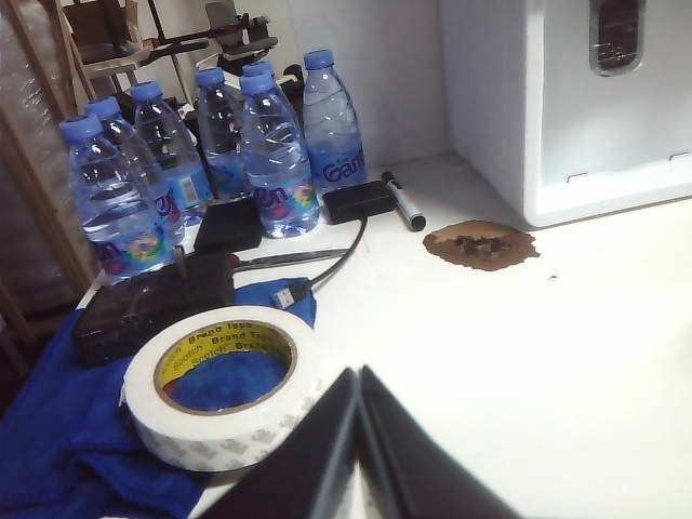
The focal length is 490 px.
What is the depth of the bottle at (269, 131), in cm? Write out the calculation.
Physical size ≈ 16.3 cm
Opposite edges: (258, 76), (292, 235)
Apparent size = sqrt((292 - 258)^2 + (235 - 76)^2) = 163 px
Distance from the camera = focal length * physical size / apparent size = 490 * 16.3 / 163 = 49.0 cm
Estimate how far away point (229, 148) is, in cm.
58.7
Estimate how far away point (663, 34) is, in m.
0.404
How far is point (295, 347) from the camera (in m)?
0.314
